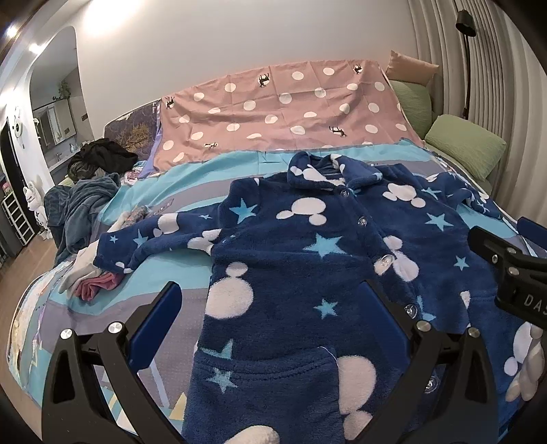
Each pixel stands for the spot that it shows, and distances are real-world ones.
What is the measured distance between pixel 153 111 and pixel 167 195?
82.1 cm

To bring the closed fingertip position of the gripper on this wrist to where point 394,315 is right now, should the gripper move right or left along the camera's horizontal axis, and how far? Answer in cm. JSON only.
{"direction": "right", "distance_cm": 5.3}

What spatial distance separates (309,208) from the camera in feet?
1.14

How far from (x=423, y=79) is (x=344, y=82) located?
639 millimetres

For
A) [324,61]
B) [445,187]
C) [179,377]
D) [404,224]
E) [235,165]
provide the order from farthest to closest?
[324,61], [235,165], [445,187], [404,224], [179,377]

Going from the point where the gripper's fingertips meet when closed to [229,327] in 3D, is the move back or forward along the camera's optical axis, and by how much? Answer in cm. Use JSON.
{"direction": "forward", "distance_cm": 5.7}

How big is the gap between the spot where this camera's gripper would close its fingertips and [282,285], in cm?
10.4

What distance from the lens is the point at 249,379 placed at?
5.46 inches

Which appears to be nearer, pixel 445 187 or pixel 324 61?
pixel 445 187

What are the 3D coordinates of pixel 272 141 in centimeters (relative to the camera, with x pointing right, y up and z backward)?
(0.6, 33.2, -82.4)

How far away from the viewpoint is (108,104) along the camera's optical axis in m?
1.05

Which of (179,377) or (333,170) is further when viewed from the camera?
(333,170)

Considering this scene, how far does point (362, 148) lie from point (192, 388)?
2.985 feet

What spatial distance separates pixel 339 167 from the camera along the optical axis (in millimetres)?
445

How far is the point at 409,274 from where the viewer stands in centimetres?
20.1

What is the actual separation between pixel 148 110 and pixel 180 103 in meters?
0.24

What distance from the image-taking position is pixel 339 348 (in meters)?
0.16

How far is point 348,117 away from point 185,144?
849mm

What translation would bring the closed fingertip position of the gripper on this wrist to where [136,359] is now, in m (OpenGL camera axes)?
(-0.052, -0.019, 0.075)

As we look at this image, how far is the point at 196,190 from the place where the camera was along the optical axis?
56.1 cm

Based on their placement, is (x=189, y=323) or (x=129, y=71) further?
(x=129, y=71)

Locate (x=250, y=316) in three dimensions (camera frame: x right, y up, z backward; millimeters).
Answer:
(-21, -96, -198)

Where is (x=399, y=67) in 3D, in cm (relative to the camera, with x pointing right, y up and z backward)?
(82.0, 98.9, -86.9)

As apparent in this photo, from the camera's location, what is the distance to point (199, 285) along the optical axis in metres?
0.27

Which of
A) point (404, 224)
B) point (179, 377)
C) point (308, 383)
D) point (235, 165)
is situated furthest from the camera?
point (235, 165)

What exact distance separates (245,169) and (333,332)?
2.096ft

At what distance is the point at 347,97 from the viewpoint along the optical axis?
0.95m
